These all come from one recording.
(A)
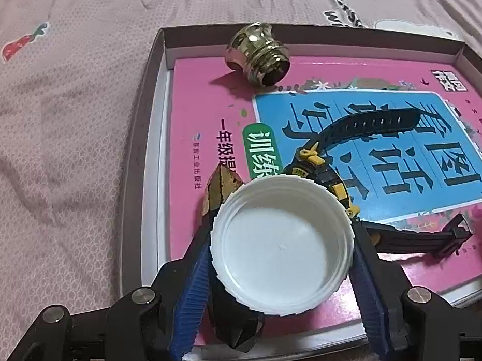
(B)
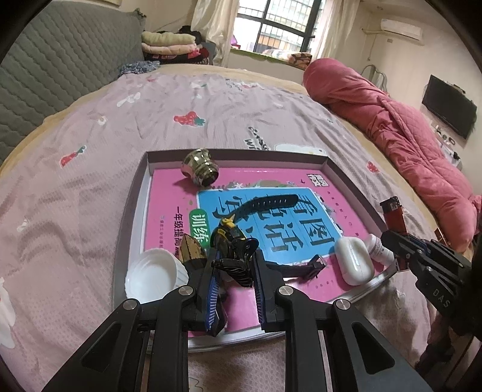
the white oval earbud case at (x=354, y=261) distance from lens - 15.9 centimetres.
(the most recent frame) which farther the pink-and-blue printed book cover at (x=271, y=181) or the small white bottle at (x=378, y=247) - The pink-and-blue printed book cover.
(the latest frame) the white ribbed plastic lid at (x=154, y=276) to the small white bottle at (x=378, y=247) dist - 23.6 centimetres.
